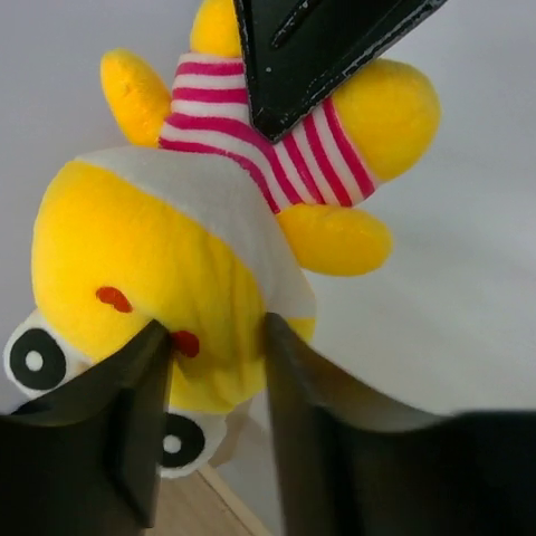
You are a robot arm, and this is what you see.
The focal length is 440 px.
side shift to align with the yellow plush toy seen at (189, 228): Left 0.008 meters.
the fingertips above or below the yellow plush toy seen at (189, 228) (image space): Below.
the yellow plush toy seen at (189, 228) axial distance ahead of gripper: 0.012 meters.
